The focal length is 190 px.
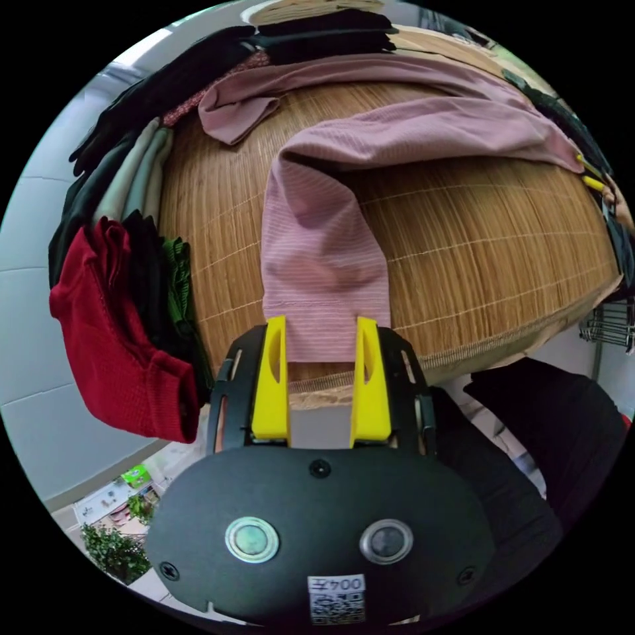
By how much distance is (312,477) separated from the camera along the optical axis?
0.043 meters
